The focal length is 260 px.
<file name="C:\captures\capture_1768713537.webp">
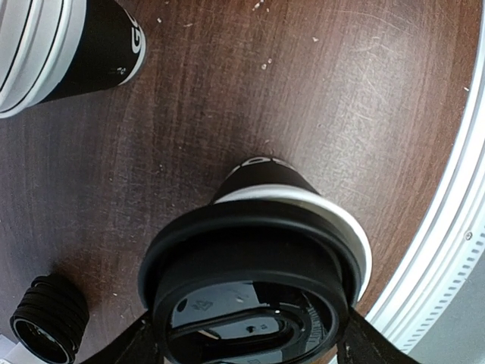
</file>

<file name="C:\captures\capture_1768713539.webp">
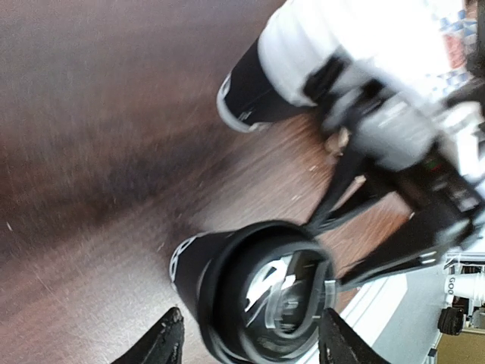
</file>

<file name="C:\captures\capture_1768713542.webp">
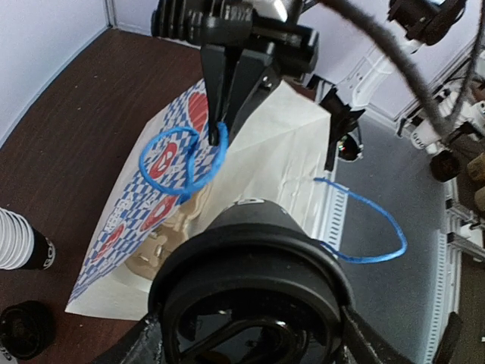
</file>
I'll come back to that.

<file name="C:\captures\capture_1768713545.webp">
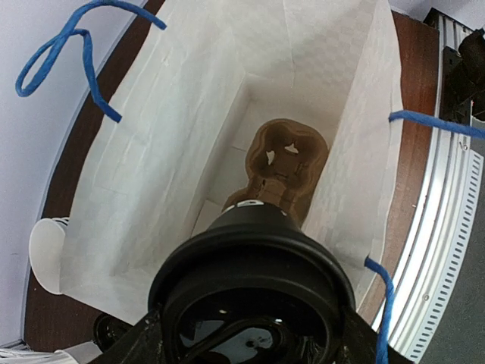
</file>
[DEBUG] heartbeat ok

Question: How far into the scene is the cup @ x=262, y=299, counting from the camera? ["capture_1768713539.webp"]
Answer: It's roughly 4.3 in from the lens.

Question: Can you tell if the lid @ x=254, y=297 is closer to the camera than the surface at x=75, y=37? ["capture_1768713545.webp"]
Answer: Yep

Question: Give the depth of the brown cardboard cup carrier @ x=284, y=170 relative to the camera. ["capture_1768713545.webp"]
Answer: I'd estimate 14.6 in.

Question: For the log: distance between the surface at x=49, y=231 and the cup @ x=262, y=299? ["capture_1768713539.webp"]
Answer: approx 6.5 in

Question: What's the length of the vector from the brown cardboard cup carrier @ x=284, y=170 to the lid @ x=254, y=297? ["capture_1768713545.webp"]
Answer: Roughly 12.0 in in a straight line.

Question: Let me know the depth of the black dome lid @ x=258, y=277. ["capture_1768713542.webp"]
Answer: Estimated at 2.9 in.

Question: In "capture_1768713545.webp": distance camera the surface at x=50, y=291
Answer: Close to 8.6 in.

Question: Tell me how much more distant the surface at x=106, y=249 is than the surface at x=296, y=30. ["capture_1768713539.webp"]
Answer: Something like 1.8 in.

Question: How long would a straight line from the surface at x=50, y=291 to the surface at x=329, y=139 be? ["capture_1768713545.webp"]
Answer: ~17.3 in

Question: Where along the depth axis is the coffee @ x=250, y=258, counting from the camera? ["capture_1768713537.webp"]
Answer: The coffee @ x=250, y=258 sits about 2.7 in away.

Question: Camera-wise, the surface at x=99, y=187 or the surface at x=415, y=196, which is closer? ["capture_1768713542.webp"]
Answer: Going with the surface at x=99, y=187.

